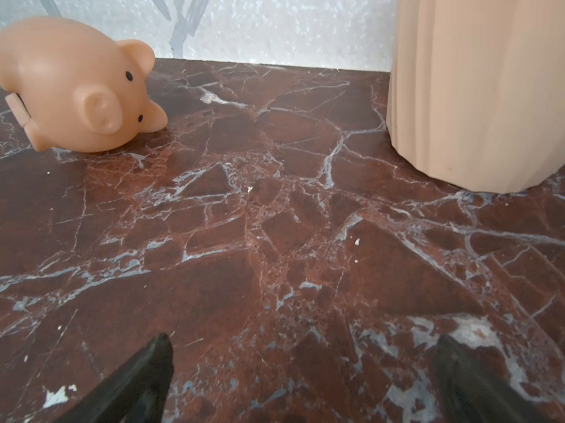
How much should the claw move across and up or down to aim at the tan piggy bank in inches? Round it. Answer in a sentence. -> To point right at the tan piggy bank, I need to shift 7 inches to the left and 3 inches up.
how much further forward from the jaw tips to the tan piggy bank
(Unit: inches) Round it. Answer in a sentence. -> Along the gripper's pointing direction, the tan piggy bank lies ahead of the fingertips by 6 inches.
